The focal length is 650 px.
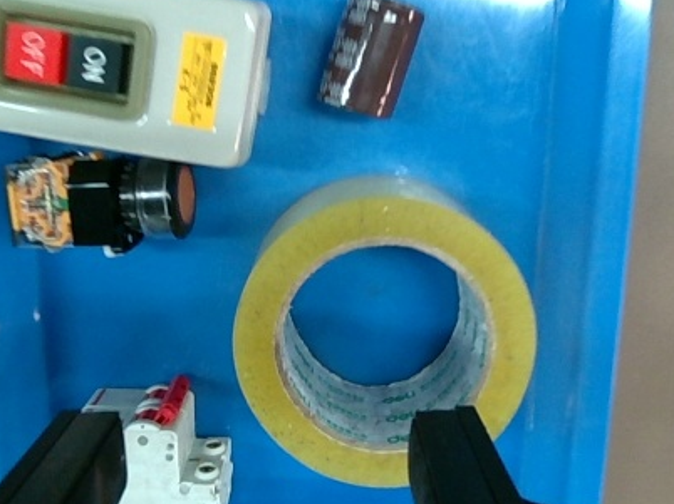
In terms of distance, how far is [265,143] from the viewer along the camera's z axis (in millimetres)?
263

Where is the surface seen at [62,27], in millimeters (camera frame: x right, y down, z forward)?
(-88, -72, 200)

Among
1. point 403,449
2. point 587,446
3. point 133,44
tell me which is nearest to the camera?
point 133,44

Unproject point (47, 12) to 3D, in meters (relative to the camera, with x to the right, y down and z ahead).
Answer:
(-0.092, -0.076, 0.197)

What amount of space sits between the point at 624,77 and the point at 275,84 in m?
0.130

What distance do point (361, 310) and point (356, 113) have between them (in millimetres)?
86

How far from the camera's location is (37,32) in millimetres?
197

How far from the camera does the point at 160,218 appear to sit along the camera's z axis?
0.239 meters

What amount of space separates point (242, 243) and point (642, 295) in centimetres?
17.4

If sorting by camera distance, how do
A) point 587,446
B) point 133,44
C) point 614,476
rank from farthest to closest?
point 614,476 > point 587,446 > point 133,44

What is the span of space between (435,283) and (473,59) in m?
0.095

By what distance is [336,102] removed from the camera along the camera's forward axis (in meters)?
0.235

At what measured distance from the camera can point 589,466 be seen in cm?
27.8

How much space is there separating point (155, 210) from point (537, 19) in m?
0.166

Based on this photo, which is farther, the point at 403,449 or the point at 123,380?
the point at 123,380

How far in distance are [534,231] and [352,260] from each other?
7.7cm

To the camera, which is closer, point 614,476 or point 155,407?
point 155,407

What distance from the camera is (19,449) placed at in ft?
0.902

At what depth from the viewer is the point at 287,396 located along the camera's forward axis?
0.243m

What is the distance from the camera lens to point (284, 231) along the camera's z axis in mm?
226

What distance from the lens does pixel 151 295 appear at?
281 mm

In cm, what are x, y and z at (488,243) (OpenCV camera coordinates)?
(5.2, -0.3, 22.8)

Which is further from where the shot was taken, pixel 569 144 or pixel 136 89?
pixel 569 144
